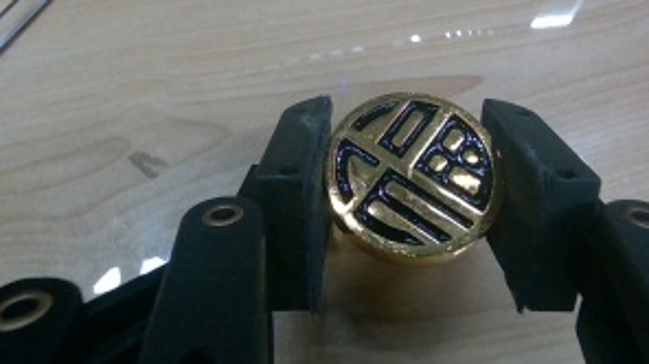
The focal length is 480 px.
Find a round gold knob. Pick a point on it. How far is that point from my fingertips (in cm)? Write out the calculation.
Where the fingertips would meet: at (402, 154), depth ≈ 11.4 cm
Round gold knob: at (424, 161), depth ≈ 8.0 cm
Forward = object depth − fingertip depth = 8.0 − 11.4 = -3.4 cm
Right of the fingertips ≈ 0.1 cm
Down from the fingertips ≈ -0.1 cm
Distance = √(forward² + right² + down²) = √((-3.4)² + 0.1² + (-0.1)²) = 3.4 cm
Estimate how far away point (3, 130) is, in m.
0.12
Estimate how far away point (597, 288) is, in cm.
6.9
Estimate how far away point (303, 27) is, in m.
0.15
